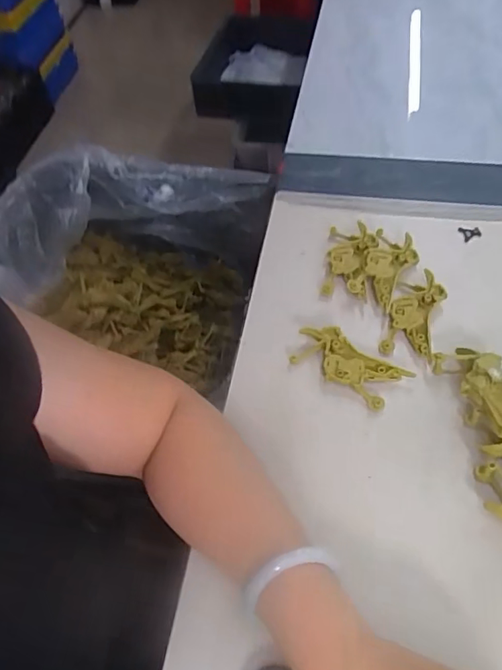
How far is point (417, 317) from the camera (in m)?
0.481
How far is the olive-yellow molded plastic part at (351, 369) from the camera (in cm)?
46.1
